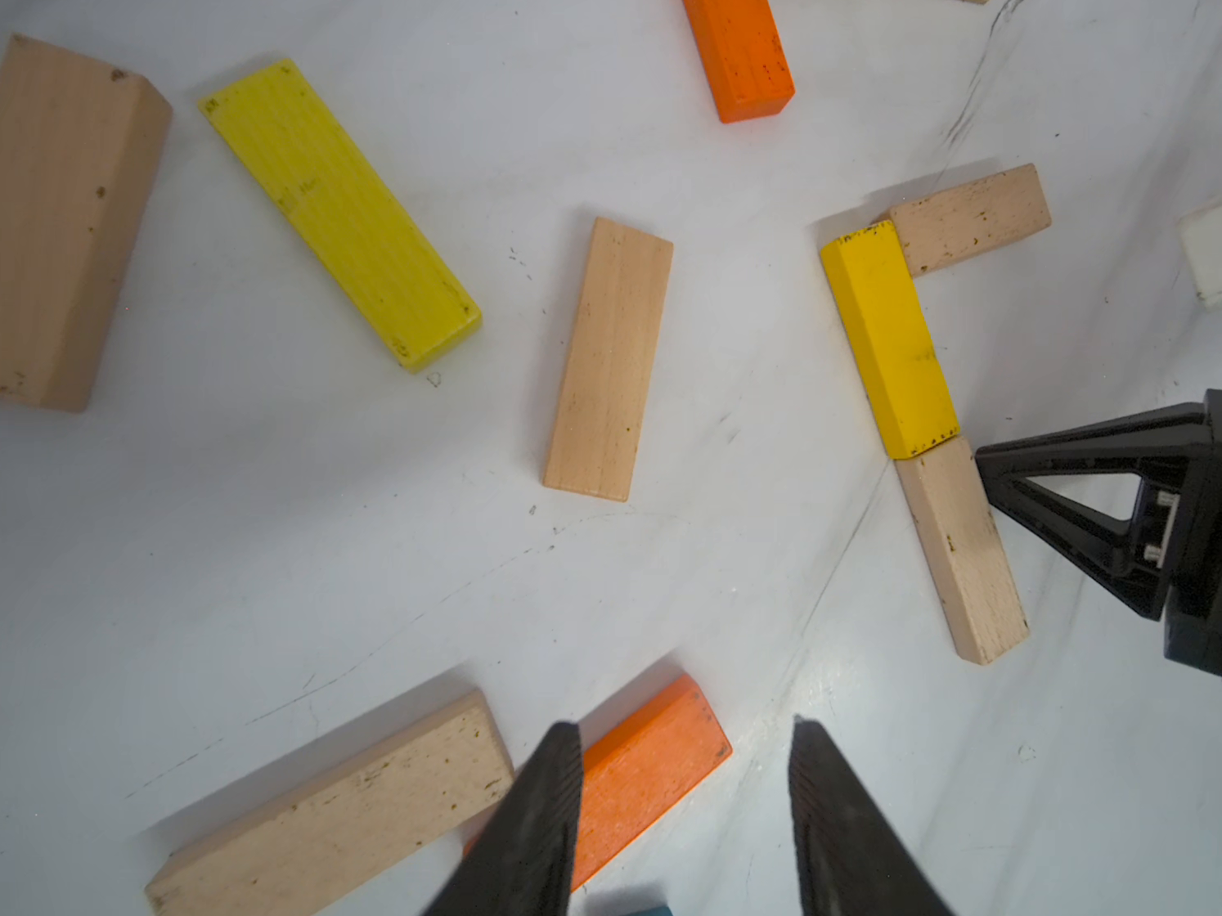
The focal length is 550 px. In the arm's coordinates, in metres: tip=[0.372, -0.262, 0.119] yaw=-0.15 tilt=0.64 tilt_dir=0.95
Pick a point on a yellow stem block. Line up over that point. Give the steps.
Yellow stem block: at (294, 148)
Where the gripper would land: (593, 624)
Offset right in the image ≈ -0.092 m
Offset up in the image ≈ 0.138 m
Image right, in the arm's axes = (cos(yaw), sin(yaw)) = (cos(-0.15), sin(-0.15)) = (0.989, -0.149)
Image up, in the arm's axes = (-sin(yaw), cos(yaw)) = (0.149, 0.989)
Move = offset right · image right + offset up · image up = -0.092 · (0.989, -0.149) + 0.138 · (0.149, 0.989) = (-0.070, 0.150) m
Goal = tip + move = (0.372, -0.262) + (-0.070, 0.150) = (0.302, -0.112) m
Distance to move = √((-0.070)² + 0.150²) = 0.166 m
Lined up before the move (within 0.02 m)? 0.166 ≥ 0.02, so no
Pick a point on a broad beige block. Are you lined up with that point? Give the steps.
Broad beige block: at (965, 554)
Where the gripper would land: (593, 624)
Offset right in the image ≈ 0.154 m
Offset up in the image ≈ 0.019 m
Image right, in the arm's axes = (cos(yaw), sin(yaw)) = (cos(-0.15), sin(-0.15)) = (0.989, -0.149)
Image up, in the arm's axes = (-sin(yaw), cos(yaw)) = (0.149, 0.989)
Move = offset right · image right + offset up · image up = 0.154 · (0.989, -0.149) + 0.019 · (0.149, 0.989) = (0.155, -0.004) m
Goal = tip + move = (0.372, -0.262) + (0.155, -0.004) = (0.527, -0.266) m
Distance to move = √(0.155² + (-0.004)²) = 0.155 m
Lined up (within 0.02 m)? 0.155 ≥ 0.02, so no
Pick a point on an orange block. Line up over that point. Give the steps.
Orange block: at (725, 5)
Where the gripper would land: (593, 624)
Offset right in the image ≈ 0.044 m
Offset up in the image ≈ 0.216 m
Image right, in the arm's axes = (cos(yaw), sin(yaw)) = (cos(-0.15), sin(-0.15)) = (0.989, -0.149)
Image up, in the arm's axes = (-sin(yaw), cos(yaw)) = (0.149, 0.989)
Move = offset right · image right + offset up · image up = 0.044 · (0.989, -0.149) + 0.216 · (0.149, 0.989) = (0.076, 0.207) m
Goal = tip + move = (0.372, -0.262) + (0.076, 0.207) = (0.448, -0.055) m
Distance to move = √(0.076² + 0.207²) = 0.221 m
Lined up before the move (within 0.02 m)? 0.221 ≥ 0.02, so no
